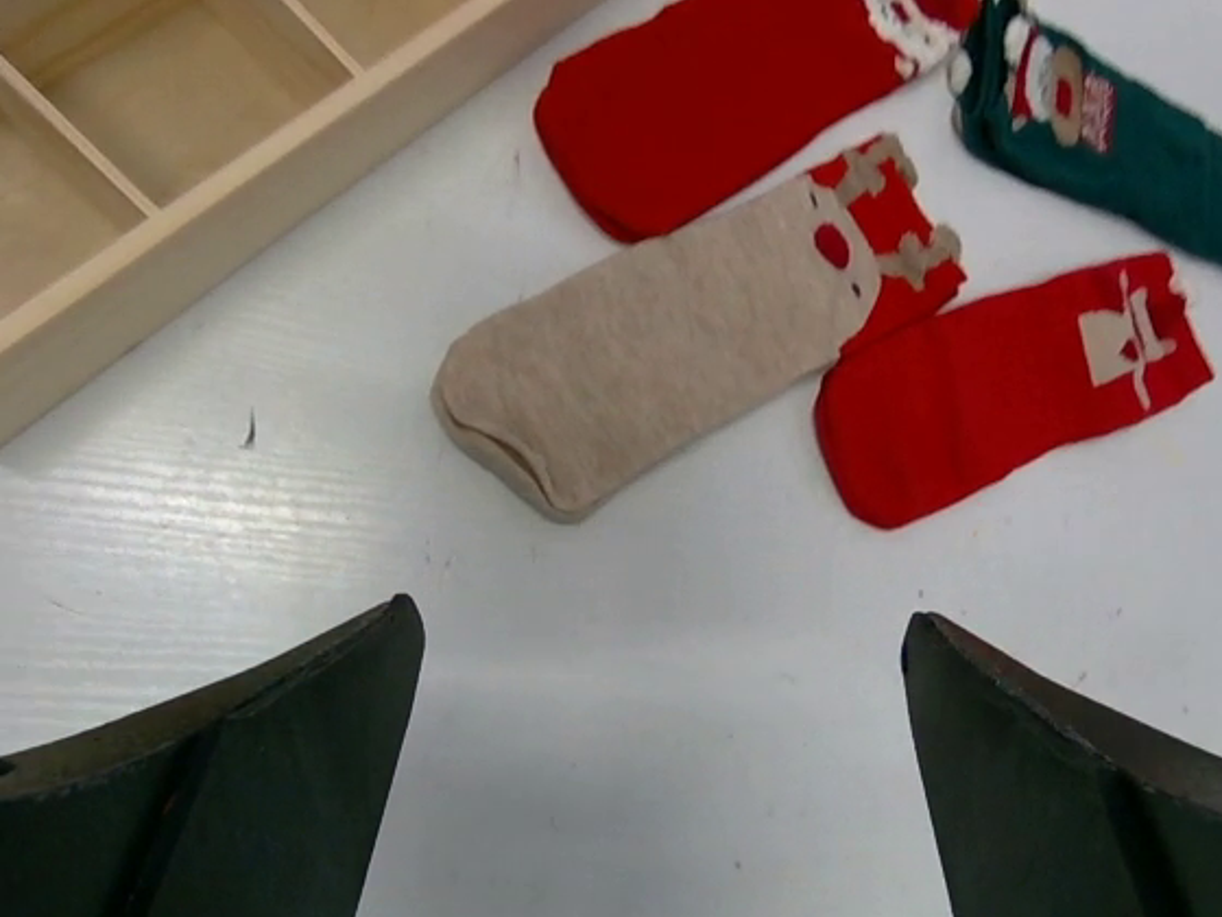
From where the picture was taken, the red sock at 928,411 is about 380 millimetres away.
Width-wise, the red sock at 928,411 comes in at 77 millimetres.
